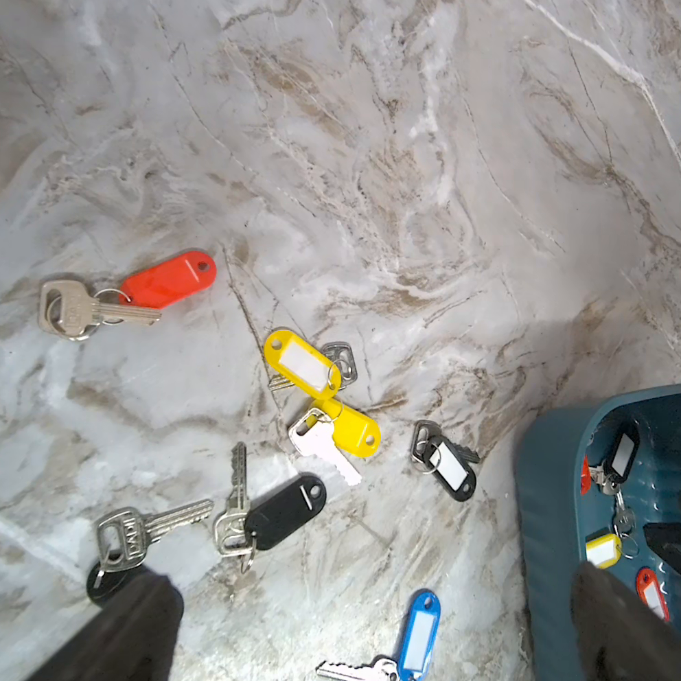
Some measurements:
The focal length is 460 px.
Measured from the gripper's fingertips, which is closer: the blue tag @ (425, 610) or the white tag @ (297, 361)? white tag
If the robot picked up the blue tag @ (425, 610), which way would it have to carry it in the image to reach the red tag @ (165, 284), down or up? up
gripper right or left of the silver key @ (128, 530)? right
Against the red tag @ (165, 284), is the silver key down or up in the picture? down
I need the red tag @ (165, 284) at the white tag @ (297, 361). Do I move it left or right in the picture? right
